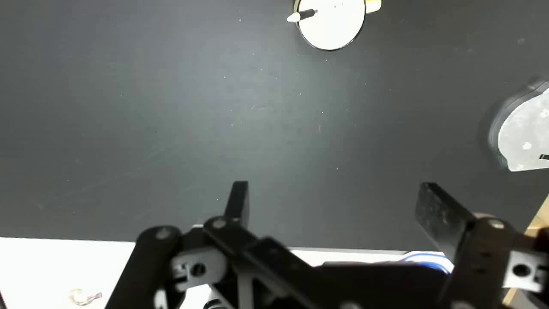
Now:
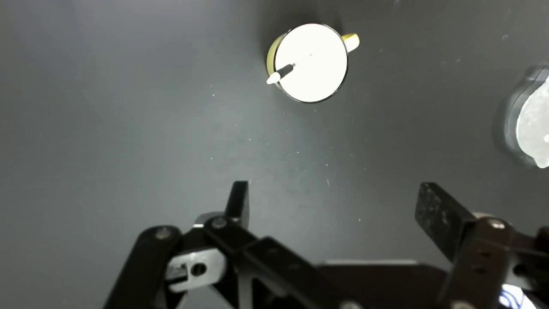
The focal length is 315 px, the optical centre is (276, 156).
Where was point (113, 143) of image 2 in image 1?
[143, 40]
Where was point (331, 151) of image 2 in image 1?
[330, 102]
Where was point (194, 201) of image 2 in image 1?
[200, 111]
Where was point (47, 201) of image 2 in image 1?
[79, 74]
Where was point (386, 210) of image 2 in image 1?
[362, 168]
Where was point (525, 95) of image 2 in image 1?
[520, 100]
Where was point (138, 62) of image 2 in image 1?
out of view
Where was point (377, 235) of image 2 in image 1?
[348, 187]
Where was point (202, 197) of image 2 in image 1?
[208, 109]
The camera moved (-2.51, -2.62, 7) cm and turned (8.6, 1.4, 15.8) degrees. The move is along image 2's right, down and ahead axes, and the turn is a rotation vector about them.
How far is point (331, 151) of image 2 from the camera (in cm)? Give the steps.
In image 1: (330, 102)
Lens distortion: small
Corrected for the turn = (330, 102) rotated by (-8.6, -1.4, -15.8) degrees = (311, 138)
Disparity in x = 311 - 331 = -20 px
Pixels from centre = 311 - 276 = 35 px
Depth = (focal length * move right - pixels from centre * move ahead) / disparity = (315 * (-2.51) - 35 * 7) / (-20) = (-790.65 - 245) / (-20) = -1035.65 / (-20) = 51.8 cm
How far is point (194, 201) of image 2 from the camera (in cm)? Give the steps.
In image 1: (200, 111)
Lens distortion: small
Corrected for the turn = (200, 111) rotated by (-8.6, -1.4, -15.8) degrees = (189, 181)
Disparity in y = 181 - 201 = -20 px
Pixels from centre = 181 - 156 = 25 px
Depth = (focal length * move down - pixels from centre * move ahead) / disparity = (315 * (-2.62) - 25 * 7) / (-20) = (-825.3 - 175) / (-20) = -1000.3 / (-20) = 50.0 cm
